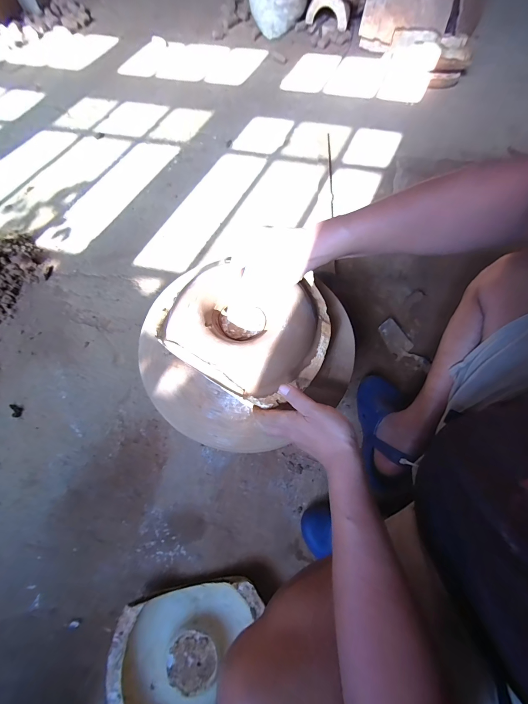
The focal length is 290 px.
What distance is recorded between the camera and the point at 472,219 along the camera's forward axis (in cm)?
31.9

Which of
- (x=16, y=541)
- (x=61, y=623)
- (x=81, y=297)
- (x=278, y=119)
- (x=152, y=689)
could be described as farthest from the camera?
(x=278, y=119)

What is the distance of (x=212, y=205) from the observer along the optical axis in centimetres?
110.3

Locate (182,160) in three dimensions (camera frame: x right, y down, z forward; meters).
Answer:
(-0.338, -0.789, 1.204)

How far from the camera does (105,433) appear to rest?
0.76m

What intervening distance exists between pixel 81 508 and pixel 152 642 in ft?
1.03

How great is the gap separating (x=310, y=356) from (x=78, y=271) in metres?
0.90

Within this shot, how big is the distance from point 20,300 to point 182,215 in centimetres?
59.0

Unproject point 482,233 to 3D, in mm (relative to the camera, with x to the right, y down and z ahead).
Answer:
(240, -130, 321)

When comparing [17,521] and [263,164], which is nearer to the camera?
[17,521]

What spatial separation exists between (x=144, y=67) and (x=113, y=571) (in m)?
2.09

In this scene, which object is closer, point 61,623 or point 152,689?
point 152,689

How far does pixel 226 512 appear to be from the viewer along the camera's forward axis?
68.1 centimetres

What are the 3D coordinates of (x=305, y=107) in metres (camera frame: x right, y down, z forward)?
(0.191, -1.135, 1.359)

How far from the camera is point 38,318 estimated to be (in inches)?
35.49

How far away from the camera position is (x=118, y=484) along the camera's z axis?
2.330 feet

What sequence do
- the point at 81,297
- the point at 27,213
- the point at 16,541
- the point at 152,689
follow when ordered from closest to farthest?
the point at 152,689 → the point at 16,541 → the point at 81,297 → the point at 27,213

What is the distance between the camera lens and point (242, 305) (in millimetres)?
512

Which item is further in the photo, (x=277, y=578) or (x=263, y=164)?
(x=263, y=164)

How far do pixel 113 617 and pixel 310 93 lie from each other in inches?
81.45

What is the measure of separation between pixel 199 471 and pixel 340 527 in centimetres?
49.0

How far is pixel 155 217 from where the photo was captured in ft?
3.55

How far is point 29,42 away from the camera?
1.56m
